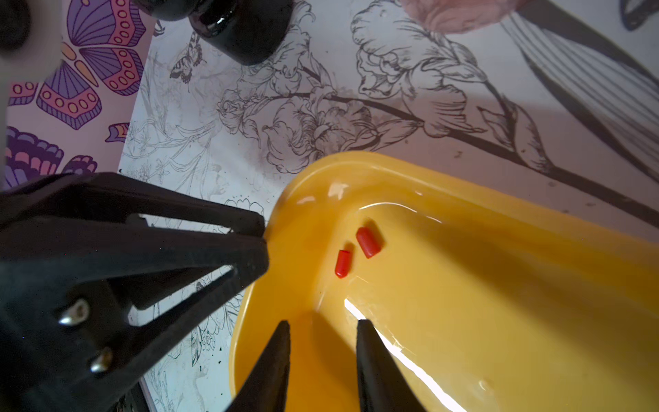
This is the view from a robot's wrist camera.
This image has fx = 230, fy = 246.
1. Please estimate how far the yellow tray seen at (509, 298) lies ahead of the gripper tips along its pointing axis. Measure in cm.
2.4 cm or so.
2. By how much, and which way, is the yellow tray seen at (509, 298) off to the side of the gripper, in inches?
Should be 3.7 in right.
